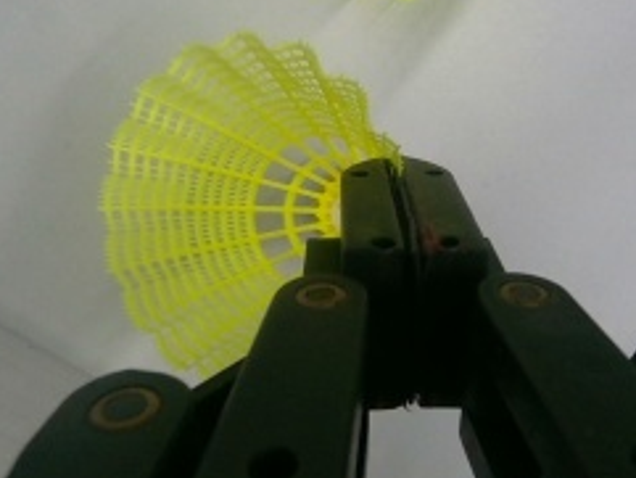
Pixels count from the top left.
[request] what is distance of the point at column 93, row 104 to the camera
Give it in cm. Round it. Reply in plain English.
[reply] Relative to the camera, the point at column 93, row 104 sits at a depth of 15 cm.
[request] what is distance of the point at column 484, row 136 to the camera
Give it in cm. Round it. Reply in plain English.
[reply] Relative to the camera, the point at column 484, row 136 sits at a depth of 18 cm.
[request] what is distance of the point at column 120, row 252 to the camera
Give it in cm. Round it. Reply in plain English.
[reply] Relative to the camera, the point at column 120, row 252 sits at a depth of 15 cm.
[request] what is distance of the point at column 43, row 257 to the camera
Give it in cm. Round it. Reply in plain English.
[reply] Relative to the camera, the point at column 43, row 257 sits at a depth of 15 cm.
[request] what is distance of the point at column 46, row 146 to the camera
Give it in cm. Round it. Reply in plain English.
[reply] Relative to the camera, the point at column 46, row 146 sits at a depth of 15 cm.
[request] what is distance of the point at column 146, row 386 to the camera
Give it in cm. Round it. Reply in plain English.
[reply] Relative to the camera, the point at column 146, row 386 sits at a depth of 7 cm.
